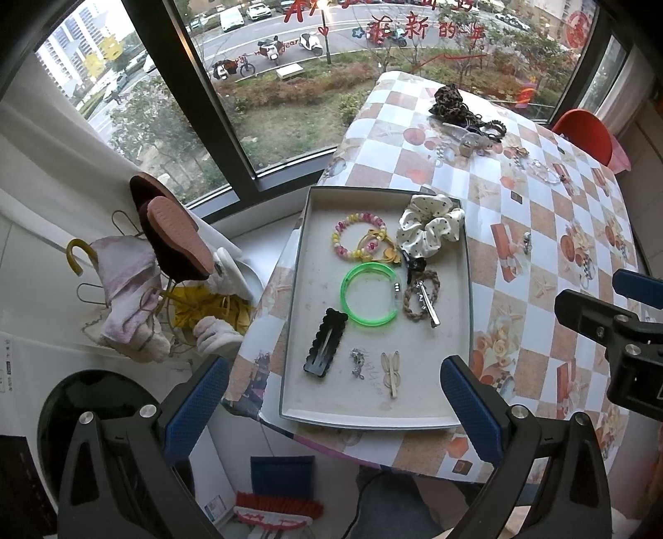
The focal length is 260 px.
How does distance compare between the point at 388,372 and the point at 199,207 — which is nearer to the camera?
the point at 388,372

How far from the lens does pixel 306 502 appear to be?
63.6 cm

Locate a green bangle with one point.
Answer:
[368,294]

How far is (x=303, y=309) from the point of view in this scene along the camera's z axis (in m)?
0.32

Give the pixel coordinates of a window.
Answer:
(290, 83)

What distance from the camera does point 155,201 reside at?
356 millimetres

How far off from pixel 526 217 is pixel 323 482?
0.95 metres

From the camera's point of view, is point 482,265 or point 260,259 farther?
point 260,259

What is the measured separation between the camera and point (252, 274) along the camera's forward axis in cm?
92.0

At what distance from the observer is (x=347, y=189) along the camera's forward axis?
0.33 meters

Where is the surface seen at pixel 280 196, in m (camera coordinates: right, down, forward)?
(-0.200, -0.322, 0.903)

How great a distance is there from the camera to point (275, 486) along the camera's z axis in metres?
0.66

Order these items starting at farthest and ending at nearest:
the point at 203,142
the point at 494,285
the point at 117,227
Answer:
the point at 203,142, the point at 117,227, the point at 494,285

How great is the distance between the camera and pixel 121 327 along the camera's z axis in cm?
34.8

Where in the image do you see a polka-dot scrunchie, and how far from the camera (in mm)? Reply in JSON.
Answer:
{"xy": [429, 226], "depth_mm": 302}

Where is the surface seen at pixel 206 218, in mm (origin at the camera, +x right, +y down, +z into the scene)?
(-478, -243, 853)

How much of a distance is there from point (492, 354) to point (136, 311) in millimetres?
610

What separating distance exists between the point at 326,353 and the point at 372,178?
26.4 cm

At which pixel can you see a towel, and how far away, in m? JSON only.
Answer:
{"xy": [124, 273], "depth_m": 0.410}

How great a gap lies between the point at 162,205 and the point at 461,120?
595 millimetres

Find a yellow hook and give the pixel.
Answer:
(69, 256)

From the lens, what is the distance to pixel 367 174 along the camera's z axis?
0.37m
